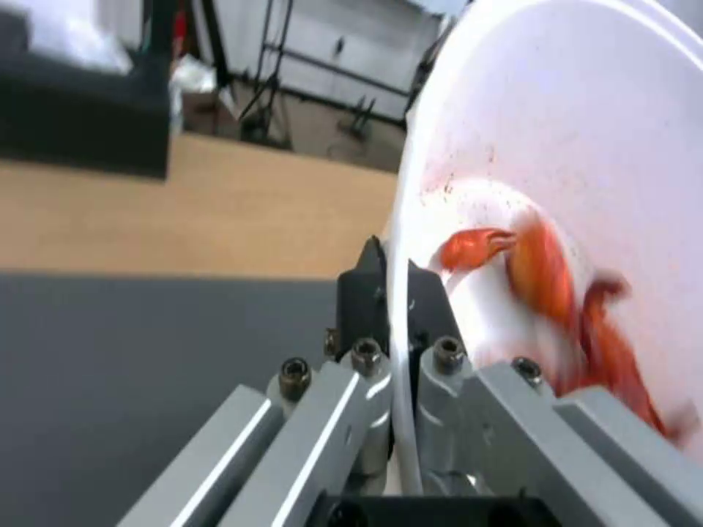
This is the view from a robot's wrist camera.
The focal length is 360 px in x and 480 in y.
viewer distance to pixel x=28, y=313: 33.4 cm
viewer distance to pixel x=571, y=334: 20.6 cm
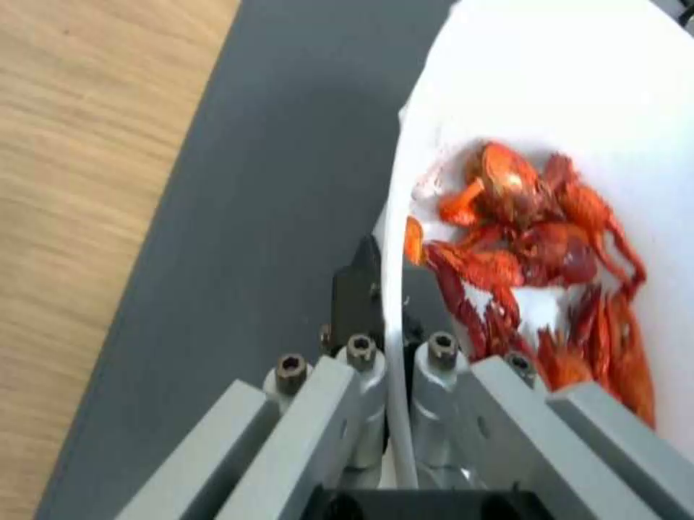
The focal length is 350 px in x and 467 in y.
viewer distance to pixel x=171, y=89: 19.4 cm
viewer distance to pixel x=87, y=313: 15.2 cm
